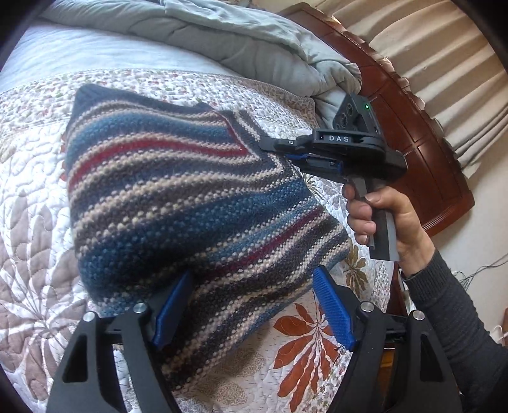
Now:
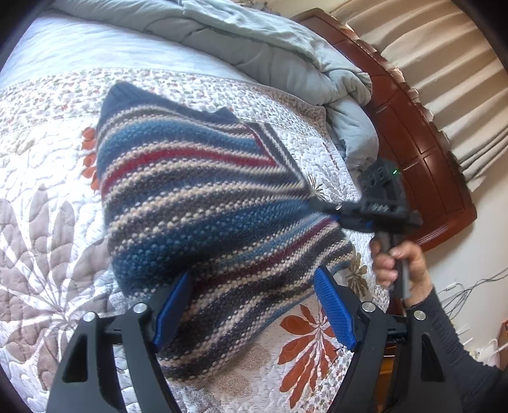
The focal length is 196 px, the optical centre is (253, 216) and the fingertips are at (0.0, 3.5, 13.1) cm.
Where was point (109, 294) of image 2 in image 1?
[87, 300]
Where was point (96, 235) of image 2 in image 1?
[71, 239]
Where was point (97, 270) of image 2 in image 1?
[75, 275]
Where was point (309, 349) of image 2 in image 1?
[307, 351]
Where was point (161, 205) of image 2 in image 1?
[124, 200]
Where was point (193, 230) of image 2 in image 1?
[161, 227]
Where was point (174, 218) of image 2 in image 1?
[139, 213]
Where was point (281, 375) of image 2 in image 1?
[279, 380]
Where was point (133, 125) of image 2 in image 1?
[91, 125]
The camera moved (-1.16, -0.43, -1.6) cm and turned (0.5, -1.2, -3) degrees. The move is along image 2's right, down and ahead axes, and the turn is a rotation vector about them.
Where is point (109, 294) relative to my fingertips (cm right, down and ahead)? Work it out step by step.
In image 1: (87, 300)
Lens distortion: too large to triangulate
Estimated depth ≈ 11.2 cm
Right of the camera ≈ -11.3 cm
Down from the camera ≈ 6.1 cm
From the fingertips = (right, down, depth) - fingertips = (-11.3, 6.1, 11.2) - (0.0, 3.5, 13.1) = (-11.3, 2.6, -1.9) cm
Would the fingertips close on that exact spot? no
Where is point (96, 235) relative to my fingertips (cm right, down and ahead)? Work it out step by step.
In image 1: (71, 239)
Lens distortion: too large to triangulate
Estimated depth ≈ 12.5 cm
Right of the camera ≈ -13.4 cm
Down from the camera ≈ 1.6 cm
From the fingertips = (right, down, depth) - fingertips = (-13.4, 1.6, 12.5) - (0.0, 3.5, 13.1) = (-13.4, -1.9, -0.6) cm
Would the fingertips close on that exact spot? no
